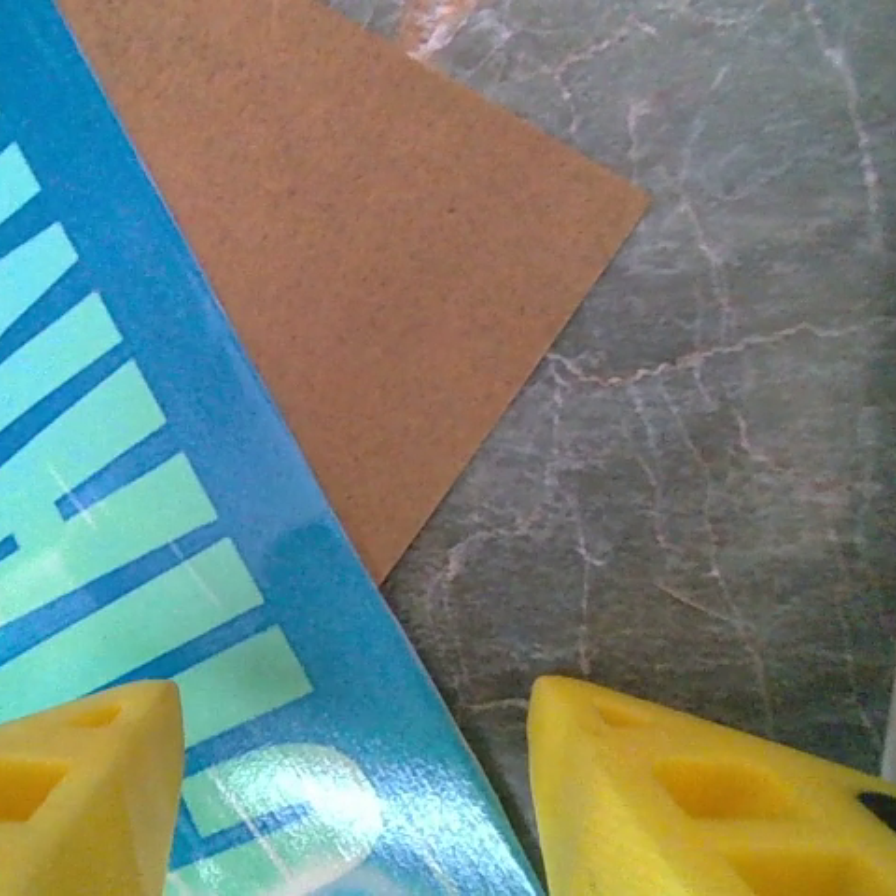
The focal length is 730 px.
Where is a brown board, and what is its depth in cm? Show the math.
Pixel: (396, 241)
Endpoints: (217, 291), (523, 123)
Apparent span = √((523 − 217)² + (291 − 123)²) = 349 px
True span ≈ 4.5 cm
Depth = focal length × true span / apparent span = 730 × 4.5 / 349 = 9.4 cm
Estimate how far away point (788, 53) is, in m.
0.076
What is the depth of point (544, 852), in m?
0.088
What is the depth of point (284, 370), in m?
0.099
